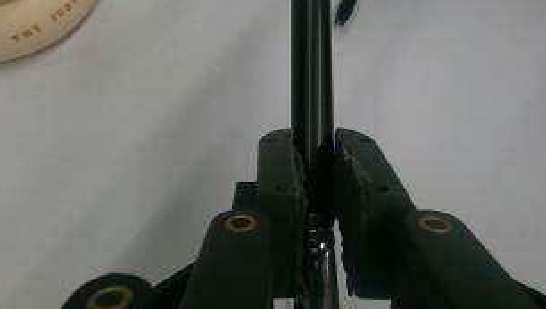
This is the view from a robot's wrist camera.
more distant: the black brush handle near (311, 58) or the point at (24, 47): The point at (24, 47).
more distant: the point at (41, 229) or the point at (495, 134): The point at (495, 134).
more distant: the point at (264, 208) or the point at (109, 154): The point at (109, 154).
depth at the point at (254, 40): 193 mm.
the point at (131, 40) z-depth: 189 mm.
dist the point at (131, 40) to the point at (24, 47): 45 mm.
